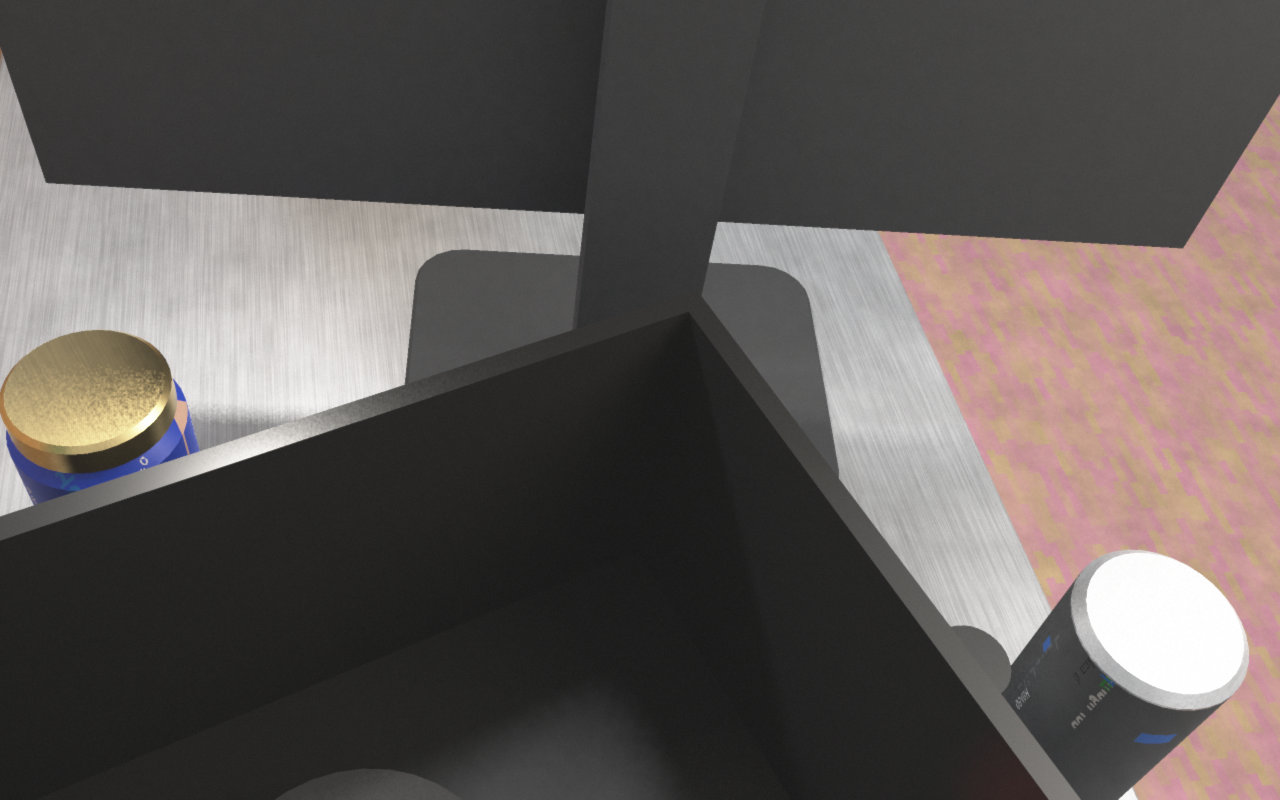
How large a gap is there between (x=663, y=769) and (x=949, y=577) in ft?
0.579

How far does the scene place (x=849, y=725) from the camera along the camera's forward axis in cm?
44.8

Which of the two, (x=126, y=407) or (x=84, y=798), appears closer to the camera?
(x=126, y=407)

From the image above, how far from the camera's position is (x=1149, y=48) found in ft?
1.637

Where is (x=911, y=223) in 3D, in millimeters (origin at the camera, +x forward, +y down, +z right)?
(569, -81, 125)

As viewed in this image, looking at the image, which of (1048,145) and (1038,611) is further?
(1038,611)

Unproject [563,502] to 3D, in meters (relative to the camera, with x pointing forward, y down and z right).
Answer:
(0.516, 0.043, -0.032)

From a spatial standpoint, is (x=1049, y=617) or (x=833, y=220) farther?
(x=833, y=220)

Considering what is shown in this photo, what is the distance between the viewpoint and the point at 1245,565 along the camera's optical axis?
67.11 inches

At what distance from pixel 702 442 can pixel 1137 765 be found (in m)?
0.208

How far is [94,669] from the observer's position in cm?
43.8

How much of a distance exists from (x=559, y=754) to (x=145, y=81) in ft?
1.055

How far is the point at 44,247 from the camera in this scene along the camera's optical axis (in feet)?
2.193

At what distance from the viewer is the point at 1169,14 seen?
48.7 centimetres

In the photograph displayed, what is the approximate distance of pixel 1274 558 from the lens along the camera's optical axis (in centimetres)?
171.8

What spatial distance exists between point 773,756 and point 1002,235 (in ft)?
0.853

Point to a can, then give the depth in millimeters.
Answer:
[1126,669], 438 millimeters

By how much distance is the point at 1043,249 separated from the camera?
2073 mm
